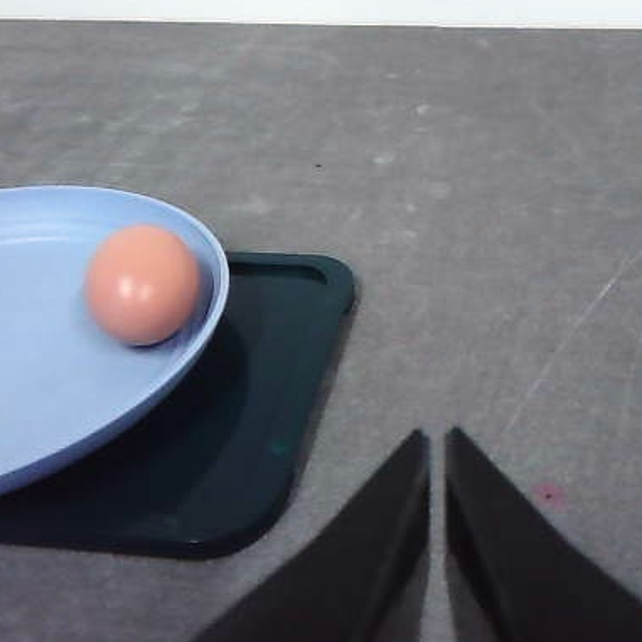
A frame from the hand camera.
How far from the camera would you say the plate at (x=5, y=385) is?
The plate at (x=5, y=385) sits about 0.29 m away.
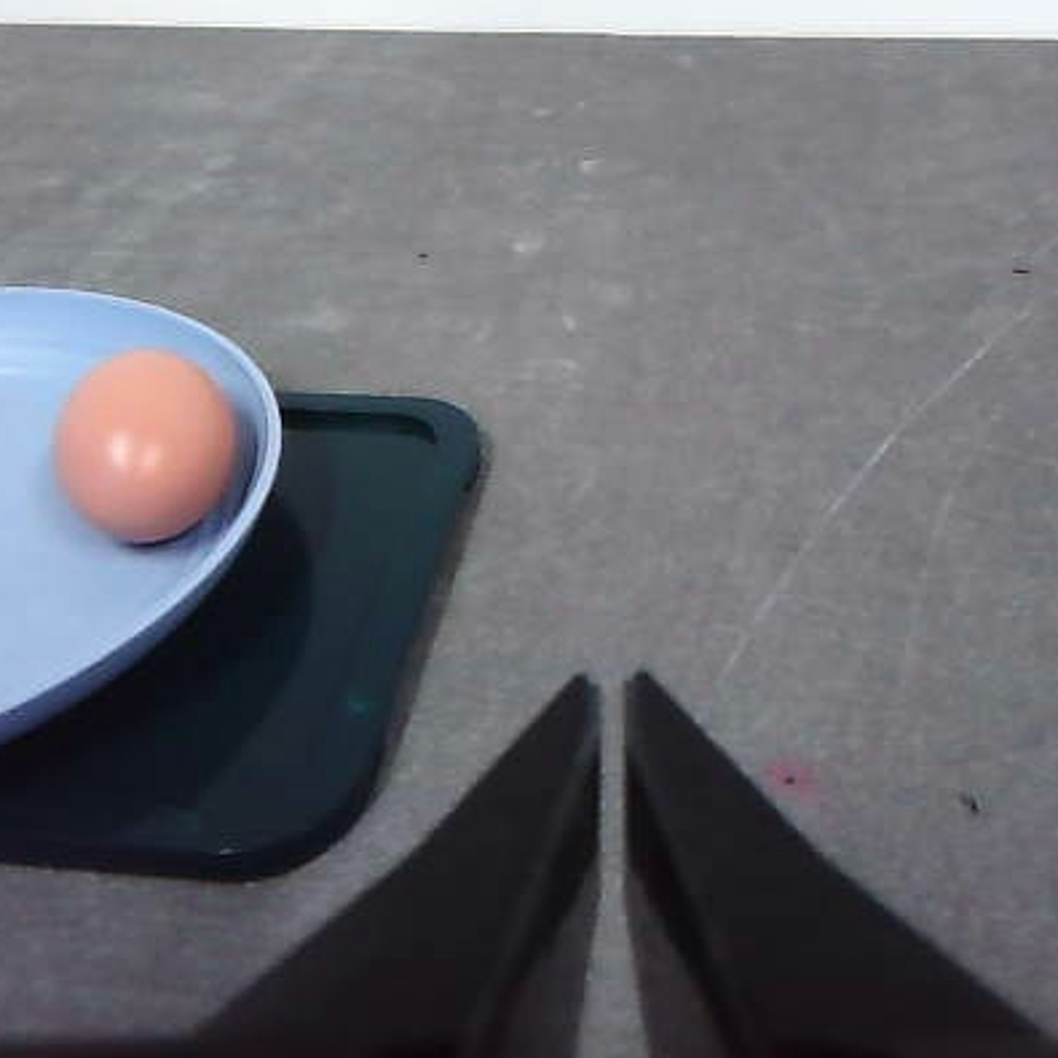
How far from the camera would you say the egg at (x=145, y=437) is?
The egg at (x=145, y=437) sits about 0.29 m away.
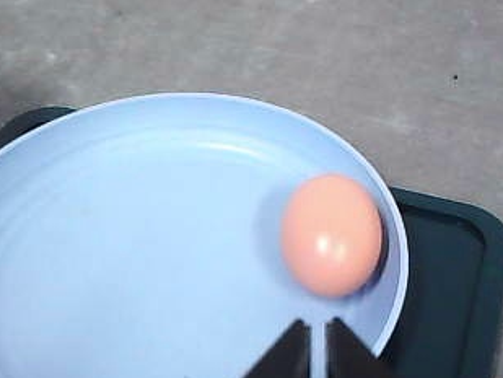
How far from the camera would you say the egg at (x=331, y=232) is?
The egg at (x=331, y=232) sits about 0.29 m away.
